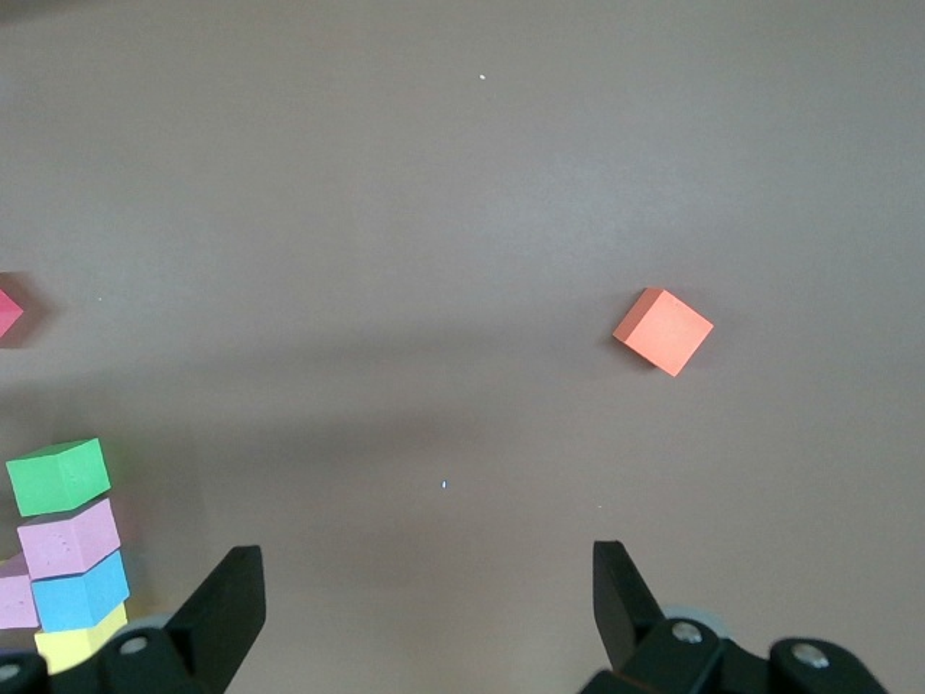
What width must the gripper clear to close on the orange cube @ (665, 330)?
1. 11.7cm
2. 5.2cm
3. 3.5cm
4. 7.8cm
4
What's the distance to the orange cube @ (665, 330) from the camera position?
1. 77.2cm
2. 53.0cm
2
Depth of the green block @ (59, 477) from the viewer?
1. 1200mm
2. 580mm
2
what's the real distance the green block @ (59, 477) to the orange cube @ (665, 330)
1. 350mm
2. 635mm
2
